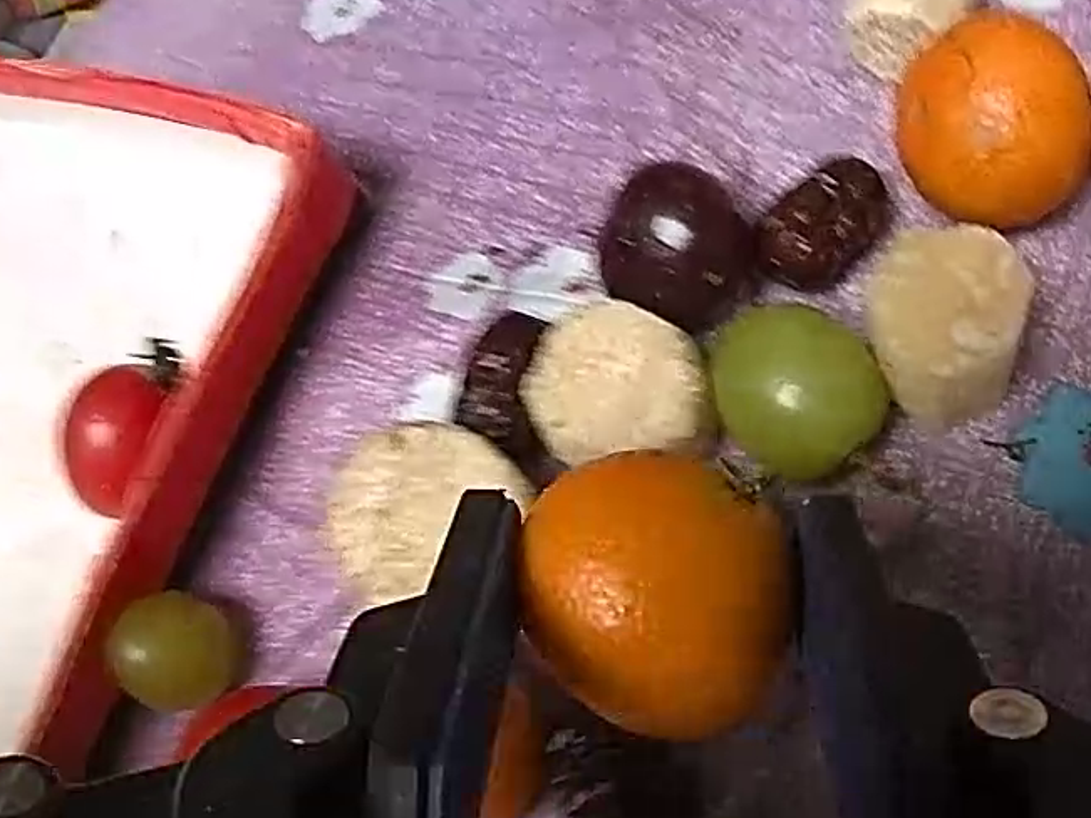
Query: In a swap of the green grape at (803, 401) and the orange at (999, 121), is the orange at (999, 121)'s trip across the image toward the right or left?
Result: left
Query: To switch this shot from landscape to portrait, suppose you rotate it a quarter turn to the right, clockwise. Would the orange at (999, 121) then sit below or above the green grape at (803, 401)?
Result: below
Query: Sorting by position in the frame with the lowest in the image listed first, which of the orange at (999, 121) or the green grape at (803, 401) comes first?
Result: the green grape
